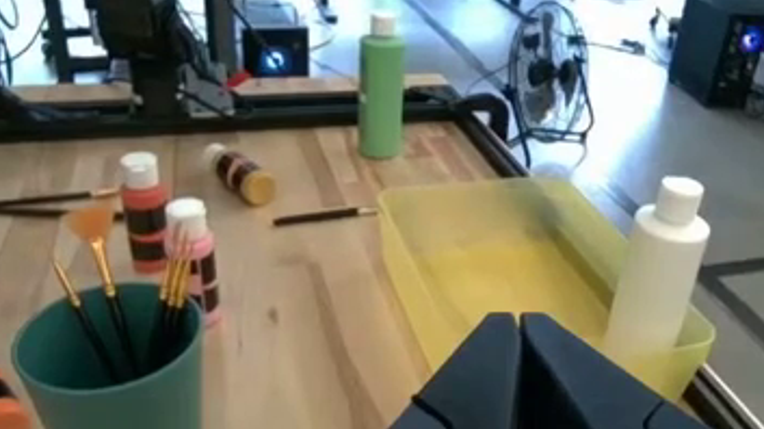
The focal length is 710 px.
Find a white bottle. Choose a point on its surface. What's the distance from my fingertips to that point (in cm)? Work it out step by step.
Where the fingertips would meet: pixel (533, 348), depth ≈ 10.9 cm
White bottle: pixel (669, 237), depth ≈ 44.9 cm
Ahead = object depth − fingertip depth = 44.9 − 10.9 = 34.0 cm
Right of the fingertips ≈ 12.0 cm
Down from the fingertips ≈ -1.3 cm
Straight-line distance = √(ahead² + right² + down²) = √(34.0² + 12.0² + (-1.3)²) = 36.1 cm
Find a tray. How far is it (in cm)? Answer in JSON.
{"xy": [501, 245], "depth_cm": 67.6}
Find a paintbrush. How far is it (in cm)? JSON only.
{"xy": [72, 297], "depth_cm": 36.3}
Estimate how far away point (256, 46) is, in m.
2.274
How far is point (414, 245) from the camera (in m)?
0.644
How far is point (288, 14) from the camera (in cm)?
257.5
